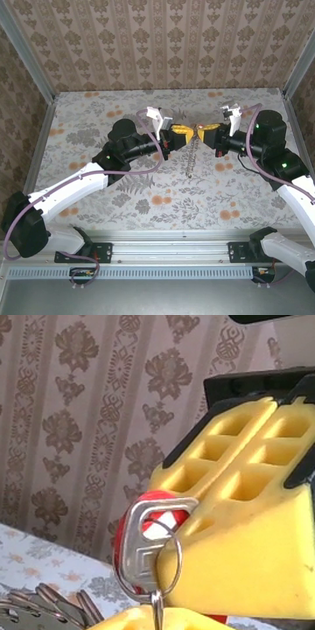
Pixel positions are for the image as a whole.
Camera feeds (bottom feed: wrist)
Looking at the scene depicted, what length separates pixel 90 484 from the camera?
0.729 meters

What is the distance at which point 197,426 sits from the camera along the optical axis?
14.5 centimetres

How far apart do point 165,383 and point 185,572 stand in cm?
55.5

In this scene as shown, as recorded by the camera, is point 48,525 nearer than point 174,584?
No

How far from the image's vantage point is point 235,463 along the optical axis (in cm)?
12.0

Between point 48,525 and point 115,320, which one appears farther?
point 48,525

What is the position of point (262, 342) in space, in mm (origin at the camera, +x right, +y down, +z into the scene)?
(136, -169, 589)

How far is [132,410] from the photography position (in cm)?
66.6

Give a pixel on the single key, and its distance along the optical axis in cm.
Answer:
[145,533], 10.4 cm

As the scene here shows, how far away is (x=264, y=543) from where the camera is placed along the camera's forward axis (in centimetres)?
10.2

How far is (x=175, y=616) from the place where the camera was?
85 mm

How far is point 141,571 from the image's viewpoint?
4.12 inches

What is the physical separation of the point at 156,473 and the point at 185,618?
5.8 centimetres

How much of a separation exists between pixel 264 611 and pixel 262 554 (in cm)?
1.5

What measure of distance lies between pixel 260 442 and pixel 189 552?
1.49 inches

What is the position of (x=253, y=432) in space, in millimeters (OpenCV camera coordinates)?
(27, -11, 127)

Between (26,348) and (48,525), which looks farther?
(48,525)

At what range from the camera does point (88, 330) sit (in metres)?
0.643

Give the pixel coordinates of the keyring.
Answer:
(169, 570)
